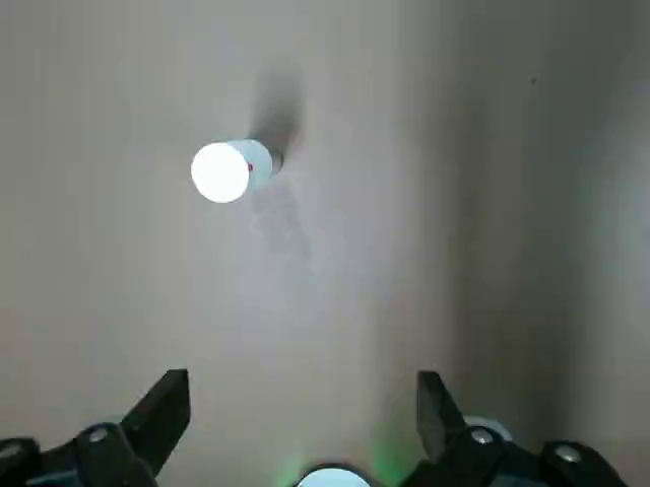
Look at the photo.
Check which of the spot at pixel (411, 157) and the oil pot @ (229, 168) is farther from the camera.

The spot at pixel (411, 157).

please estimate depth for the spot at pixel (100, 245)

62.6 centimetres.

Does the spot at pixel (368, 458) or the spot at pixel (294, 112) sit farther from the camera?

The spot at pixel (368, 458).

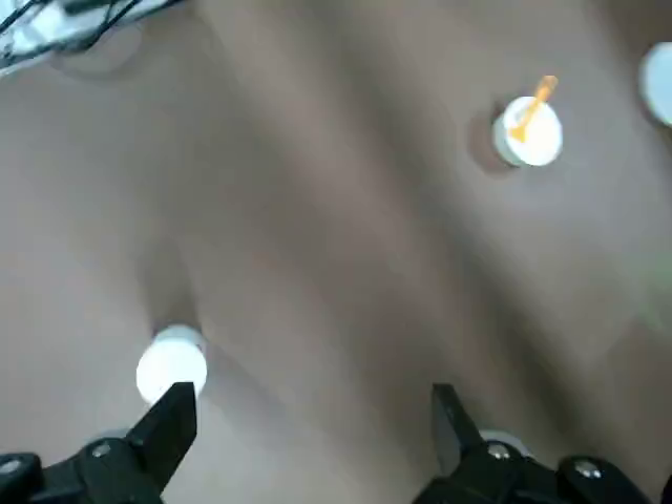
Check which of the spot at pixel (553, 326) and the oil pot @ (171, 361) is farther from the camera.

The spot at pixel (553, 326).

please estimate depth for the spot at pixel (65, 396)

47.7 centimetres.

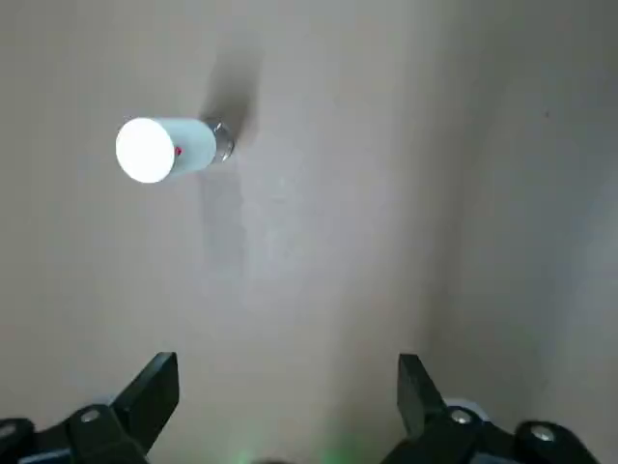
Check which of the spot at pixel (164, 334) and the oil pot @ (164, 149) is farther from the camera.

The spot at pixel (164, 334).

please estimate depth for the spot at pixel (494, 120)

47.6 centimetres.

